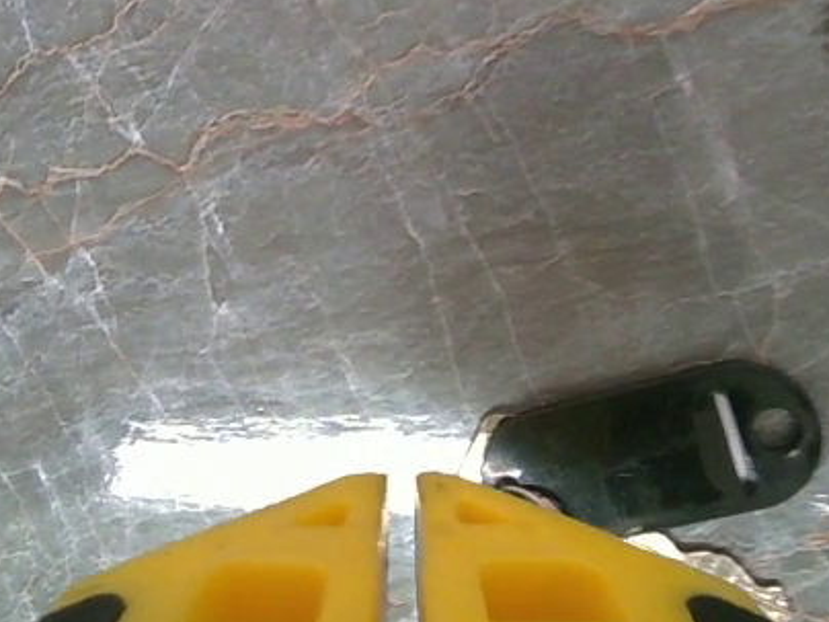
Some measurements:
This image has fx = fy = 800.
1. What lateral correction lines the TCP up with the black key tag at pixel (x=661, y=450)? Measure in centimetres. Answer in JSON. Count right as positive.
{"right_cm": 3.7}
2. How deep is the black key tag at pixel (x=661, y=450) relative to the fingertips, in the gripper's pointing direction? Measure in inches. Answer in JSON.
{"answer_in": 0.8}
